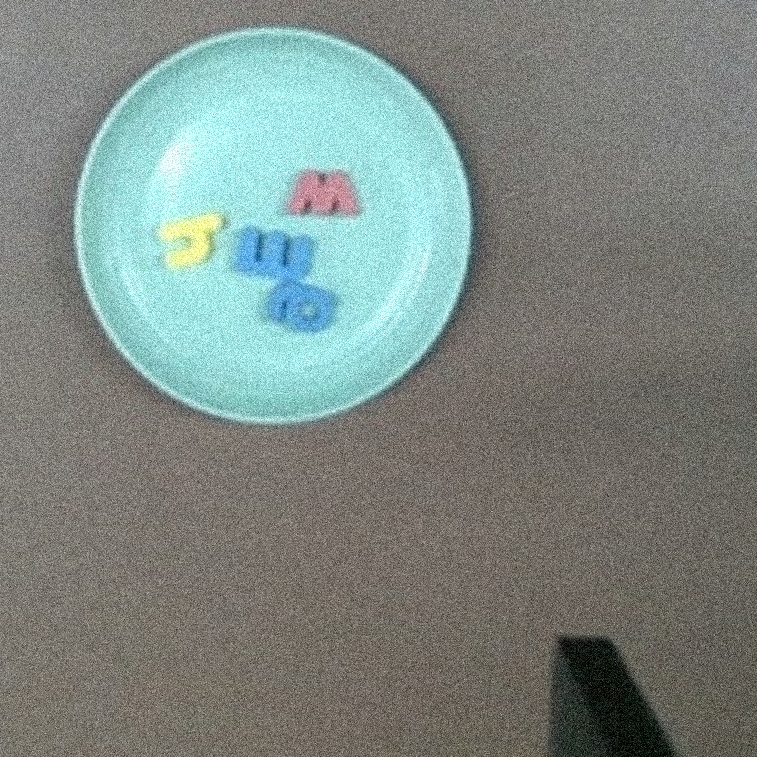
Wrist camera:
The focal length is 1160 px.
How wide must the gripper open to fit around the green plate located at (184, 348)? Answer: My estimate is 20.1 centimetres.
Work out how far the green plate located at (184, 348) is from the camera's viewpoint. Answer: Around 60.8 centimetres.
